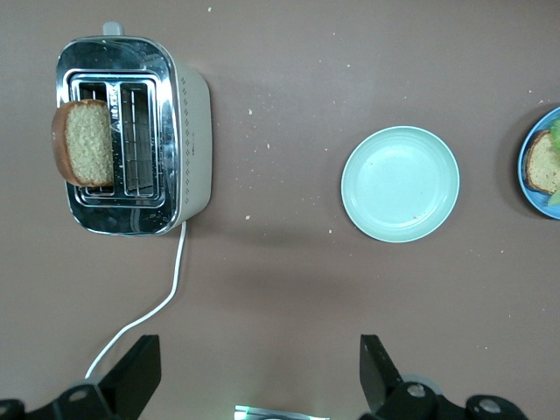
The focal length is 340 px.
> Sideways direction to move the gripper toward the bread slice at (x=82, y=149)?
left
> In this gripper-camera shot, is the toaster positioned more than 15 cm from the fingertips, measured point to point?
yes
